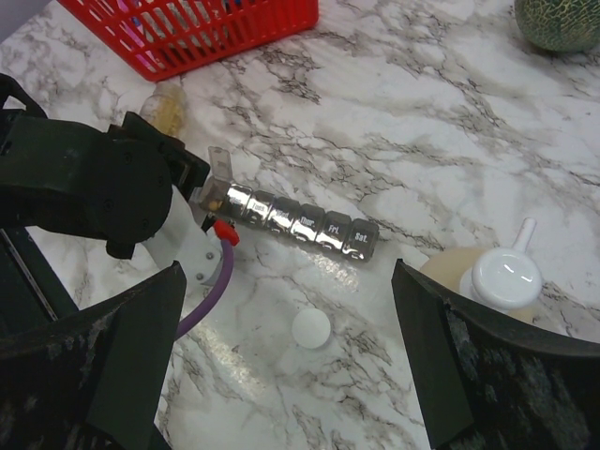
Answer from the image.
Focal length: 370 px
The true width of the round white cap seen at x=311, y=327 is 37 mm.
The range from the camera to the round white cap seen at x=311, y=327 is 357 mm.
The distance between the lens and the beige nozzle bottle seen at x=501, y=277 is 168 mm.
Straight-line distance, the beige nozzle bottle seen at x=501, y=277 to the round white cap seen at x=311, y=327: 219 mm.
